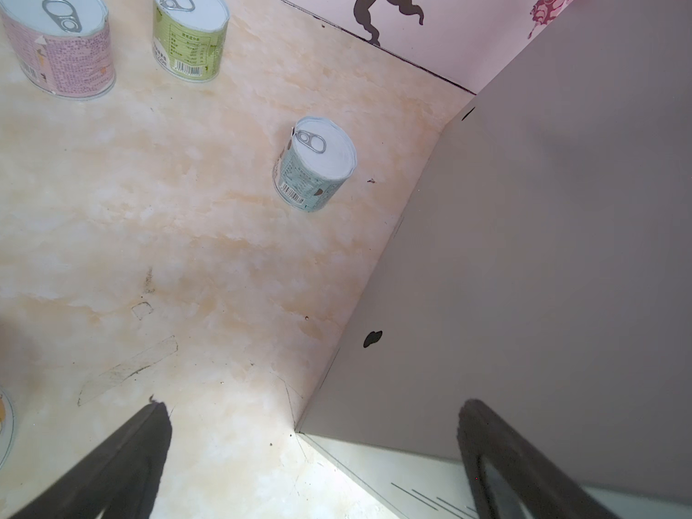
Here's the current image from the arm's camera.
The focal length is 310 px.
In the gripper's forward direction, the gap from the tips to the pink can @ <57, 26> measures 230 mm.
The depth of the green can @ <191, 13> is 310 mm.
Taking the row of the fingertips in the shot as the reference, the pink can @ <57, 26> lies above it.
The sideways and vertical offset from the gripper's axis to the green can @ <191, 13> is 116 mm to the left and 145 mm up.
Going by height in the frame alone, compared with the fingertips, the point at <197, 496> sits lower.
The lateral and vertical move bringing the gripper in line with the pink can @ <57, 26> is 197 mm to the left and 123 mm up.
